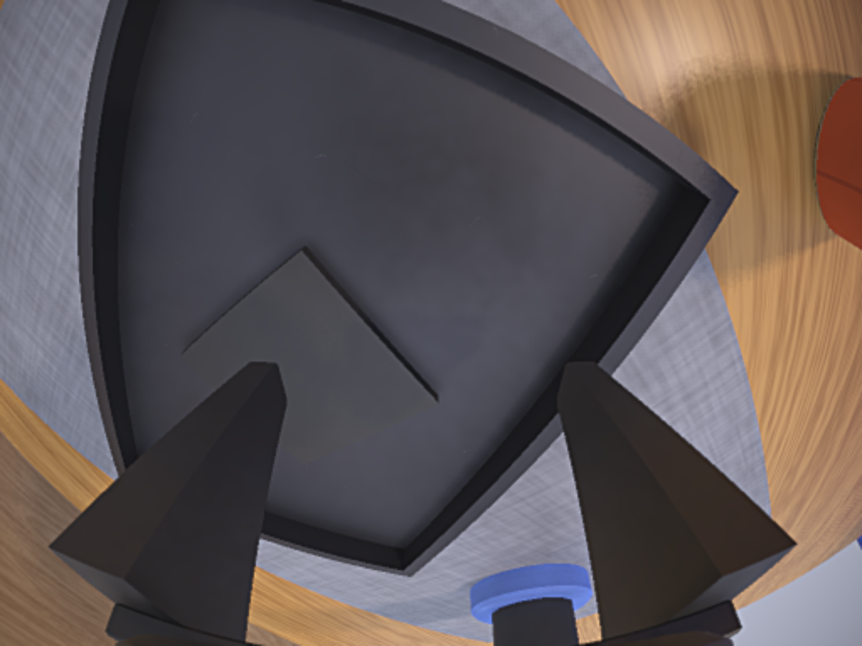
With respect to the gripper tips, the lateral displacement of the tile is 0.035 metres left.
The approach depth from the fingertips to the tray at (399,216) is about 0.034 metres.
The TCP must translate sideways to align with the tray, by 0.006 metres left.
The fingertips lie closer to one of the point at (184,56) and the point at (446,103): the point at (446,103).
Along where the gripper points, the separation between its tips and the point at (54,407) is 0.045 metres.
